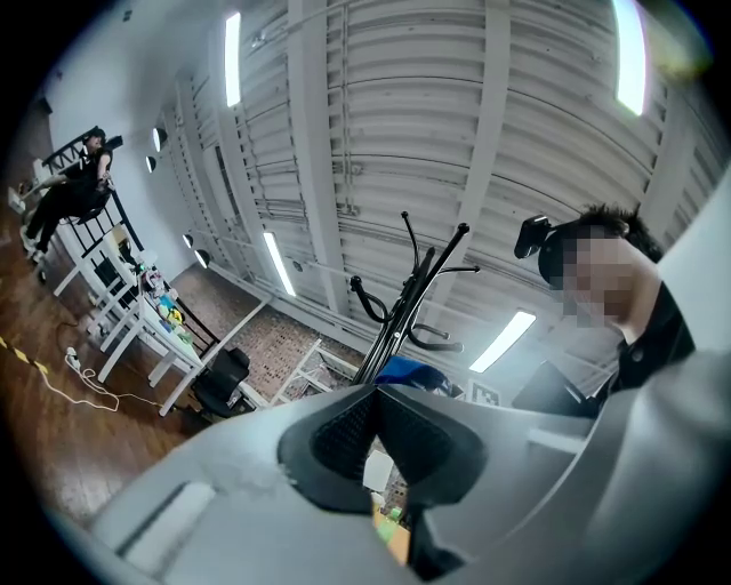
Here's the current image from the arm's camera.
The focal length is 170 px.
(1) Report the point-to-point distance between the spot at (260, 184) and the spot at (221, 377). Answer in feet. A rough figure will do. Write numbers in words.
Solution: ten feet
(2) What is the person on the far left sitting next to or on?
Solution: The person on the far left is sitting up on a seat beside a white table.
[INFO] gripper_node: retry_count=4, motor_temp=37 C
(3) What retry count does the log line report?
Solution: The log line reports a retry count of 4.
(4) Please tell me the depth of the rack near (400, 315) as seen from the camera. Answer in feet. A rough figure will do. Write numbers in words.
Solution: one foot
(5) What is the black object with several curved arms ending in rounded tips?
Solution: It is a coat rack.
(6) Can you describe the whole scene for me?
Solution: This is a tilted wide-angle view of a large indoor room with a white ribbed ceiling, bright strip lights and a wooden floor. One person is close by on the right and another sits farther away on the left, near a white table with colourful items on it. Part of a pale gripper with dark jaws fills the bottom of the view.
